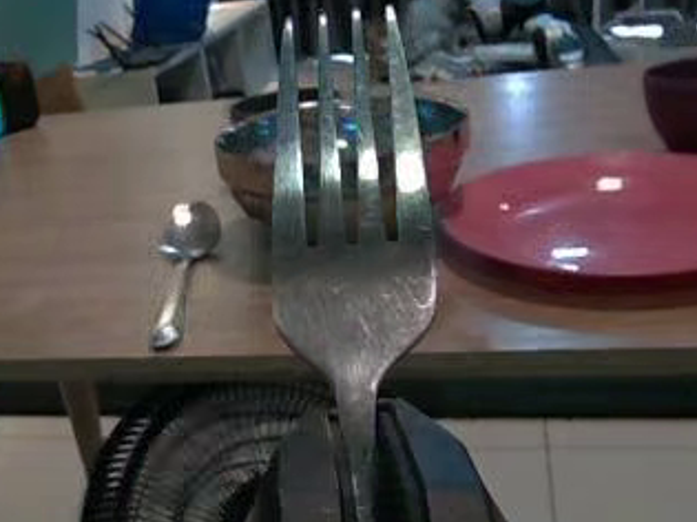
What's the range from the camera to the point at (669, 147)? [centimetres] 67.7 cm
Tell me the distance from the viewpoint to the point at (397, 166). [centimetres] 13.4 cm
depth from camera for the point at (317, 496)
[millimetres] 84 mm
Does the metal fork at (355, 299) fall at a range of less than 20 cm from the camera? yes
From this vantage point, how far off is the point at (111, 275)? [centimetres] 56.0 cm
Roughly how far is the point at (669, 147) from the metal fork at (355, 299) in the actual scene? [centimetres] 60.3 cm
